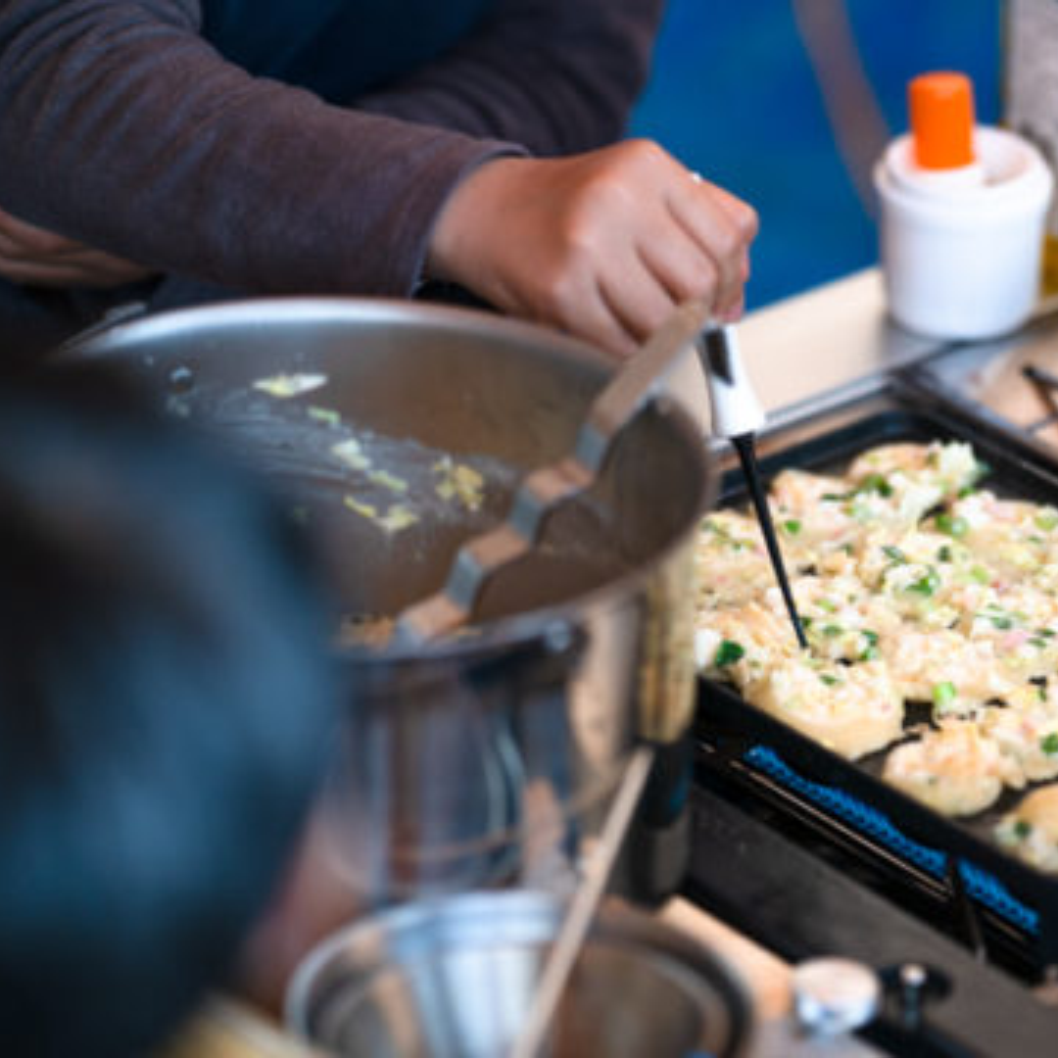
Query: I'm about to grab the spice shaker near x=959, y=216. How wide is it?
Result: 0.07 meters
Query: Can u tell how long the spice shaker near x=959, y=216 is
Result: 0.11 meters
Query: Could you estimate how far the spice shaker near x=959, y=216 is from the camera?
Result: 1.34 meters
